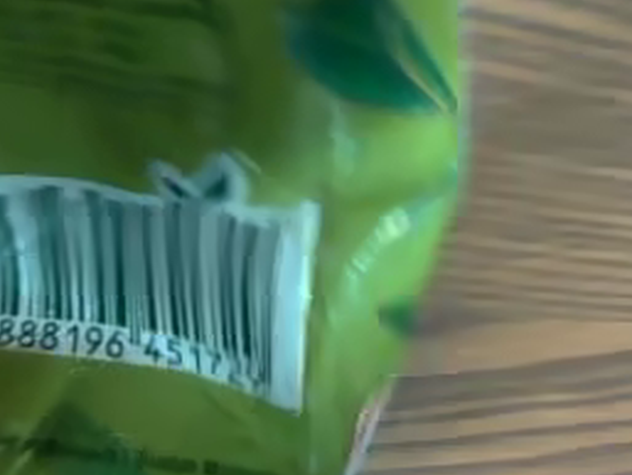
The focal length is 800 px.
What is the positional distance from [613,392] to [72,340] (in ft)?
0.405

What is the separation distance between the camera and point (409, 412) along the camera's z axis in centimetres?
15.4

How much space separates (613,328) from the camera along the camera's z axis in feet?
0.511

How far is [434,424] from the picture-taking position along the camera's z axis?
157 millimetres

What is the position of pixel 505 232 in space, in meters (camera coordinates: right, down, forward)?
(0.032, -0.001, 0.137)

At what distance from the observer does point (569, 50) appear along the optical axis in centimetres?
12.1

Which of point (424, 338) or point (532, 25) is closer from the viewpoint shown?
point (532, 25)

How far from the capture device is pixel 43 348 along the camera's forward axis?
7.8cm

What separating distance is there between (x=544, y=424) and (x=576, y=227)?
0.155 feet

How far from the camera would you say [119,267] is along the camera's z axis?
0.255 ft

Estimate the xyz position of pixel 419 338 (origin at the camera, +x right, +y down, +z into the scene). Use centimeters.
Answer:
(1.8, 1.8, 14.5)

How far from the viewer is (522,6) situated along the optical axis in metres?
0.115

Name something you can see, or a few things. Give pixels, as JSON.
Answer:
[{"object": "green packet", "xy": [79, 166]}]

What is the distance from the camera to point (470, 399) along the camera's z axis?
156 millimetres

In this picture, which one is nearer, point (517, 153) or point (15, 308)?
point (15, 308)

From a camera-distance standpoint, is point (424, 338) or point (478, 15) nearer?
point (478, 15)

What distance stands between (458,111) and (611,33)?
2.6cm

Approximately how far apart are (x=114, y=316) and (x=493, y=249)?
0.078m
